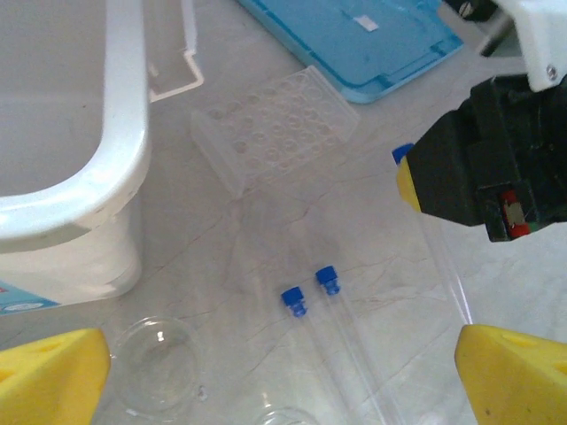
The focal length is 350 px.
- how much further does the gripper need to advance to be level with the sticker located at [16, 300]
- 7.9 cm.
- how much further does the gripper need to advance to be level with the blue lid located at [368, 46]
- 39.1 cm.
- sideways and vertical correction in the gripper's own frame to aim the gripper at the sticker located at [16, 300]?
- Left by 14.3 cm, down by 5.2 cm.
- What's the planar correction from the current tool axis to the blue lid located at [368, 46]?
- Right by 10.8 cm, up by 7.1 cm.
